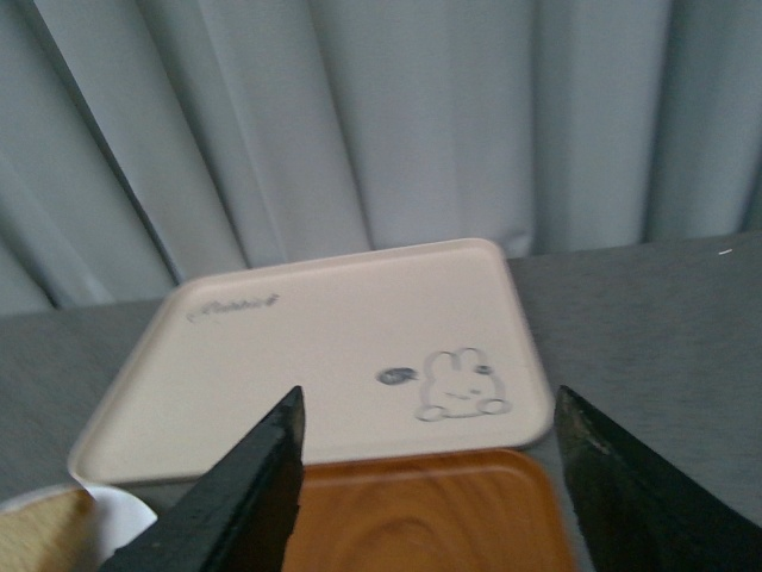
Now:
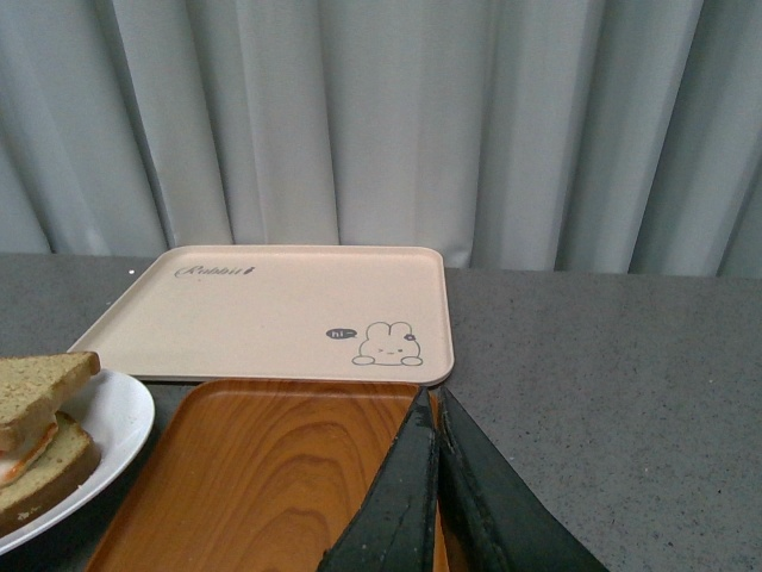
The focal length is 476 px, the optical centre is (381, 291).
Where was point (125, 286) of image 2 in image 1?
[134, 342]
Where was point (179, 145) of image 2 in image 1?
[161, 168]
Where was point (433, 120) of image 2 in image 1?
[470, 81]
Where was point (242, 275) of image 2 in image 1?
[264, 308]
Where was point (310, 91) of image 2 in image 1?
[306, 71]
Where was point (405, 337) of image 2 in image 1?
[478, 371]
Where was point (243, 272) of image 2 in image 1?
[265, 303]
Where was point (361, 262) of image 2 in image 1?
[402, 269]
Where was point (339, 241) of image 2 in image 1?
[371, 245]
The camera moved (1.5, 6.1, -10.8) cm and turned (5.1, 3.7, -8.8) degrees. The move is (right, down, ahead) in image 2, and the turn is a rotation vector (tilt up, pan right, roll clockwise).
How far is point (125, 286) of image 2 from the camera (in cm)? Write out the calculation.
In image 1: (134, 342)
Lens distortion: small
With the camera's turn undone = (134, 342) rotated by (-5.1, -3.7, 8.8) degrees = (82, 345)
Parallax in y = 345 − 286 = 59 px
Pixels from centre = 345 − 291 = 54 px
Depth = (focal length × move down − pixels from centre × move ahead) / parallax = (476 × 6.1 − 54 × (-10.8)) / 59 = (2903.6 − (-583.2)) / 59 = 3486.8 / 59 = 59.1 cm
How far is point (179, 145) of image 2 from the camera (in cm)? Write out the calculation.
In image 1: (161, 168)
Lens distortion: small
With the camera's turn undone = (161, 168) rotated by (-5.1, -3.7, 8.8) degrees = (147, 174)
Parallax in x = 147 − 179 = -32 px
Pixels from centre = 147 − 381 = -234 px
Depth = (focal length × move right − pixels from centre × move ahead) / parallax = (476 × 1.5 − (-234) × (-10.8)) / (-32) = (714 − 2527.2) / (-32) = -1813.2 / (-32) = 56.7 cm
